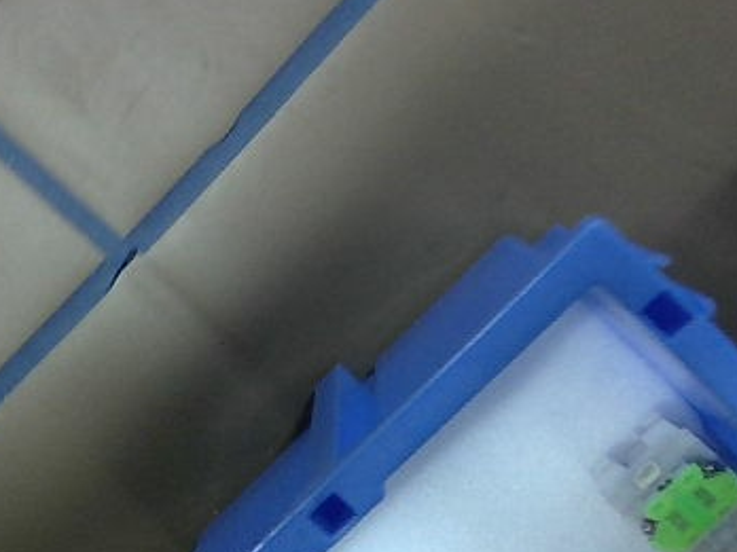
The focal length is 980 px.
estimated depth of the spot at pixel (354, 5) - 35.0 centimetres.
the spot at pixel (346, 161) depth value - 35.9 centimetres.
estimated depth of the spot at pixel (481, 176) - 35.9 centimetres.
camera-to-spot at pixel (356, 28) distance - 35.2 centimetres.
the spot at pixel (437, 267) distance to camera - 36.5 centimetres.
